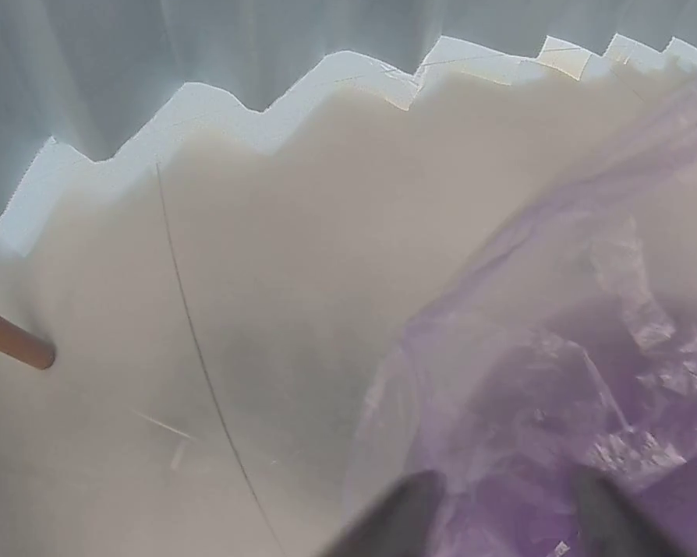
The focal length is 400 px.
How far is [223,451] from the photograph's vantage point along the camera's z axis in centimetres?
35.8

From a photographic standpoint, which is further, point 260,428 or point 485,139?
point 485,139

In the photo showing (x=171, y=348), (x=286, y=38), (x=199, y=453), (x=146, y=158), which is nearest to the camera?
(x=199, y=453)

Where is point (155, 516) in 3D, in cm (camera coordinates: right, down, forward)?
(-18.2, 20.2, 33.3)

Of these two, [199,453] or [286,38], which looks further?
[286,38]

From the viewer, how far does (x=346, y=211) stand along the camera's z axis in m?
0.472

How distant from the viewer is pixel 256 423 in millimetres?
367

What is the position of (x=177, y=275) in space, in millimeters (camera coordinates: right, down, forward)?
(-183, -3, 443)

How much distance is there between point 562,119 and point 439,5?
0.854ft

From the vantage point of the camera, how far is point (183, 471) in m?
0.351

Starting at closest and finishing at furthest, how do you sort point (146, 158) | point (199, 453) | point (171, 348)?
point (199, 453), point (171, 348), point (146, 158)

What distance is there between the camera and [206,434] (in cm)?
36.6

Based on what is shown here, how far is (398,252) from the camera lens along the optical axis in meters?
0.443

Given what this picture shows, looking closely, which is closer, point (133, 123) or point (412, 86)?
point (133, 123)

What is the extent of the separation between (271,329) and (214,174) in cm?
21.9

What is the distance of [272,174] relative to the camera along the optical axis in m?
0.504

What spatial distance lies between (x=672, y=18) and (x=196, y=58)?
2.970 feet

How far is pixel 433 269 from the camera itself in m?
0.431

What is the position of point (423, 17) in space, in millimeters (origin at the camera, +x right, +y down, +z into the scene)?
(77, -342, 472)

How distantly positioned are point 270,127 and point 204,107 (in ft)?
0.363

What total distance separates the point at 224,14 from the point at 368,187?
0.257 m

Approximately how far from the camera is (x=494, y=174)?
49.4cm

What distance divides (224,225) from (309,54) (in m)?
0.256
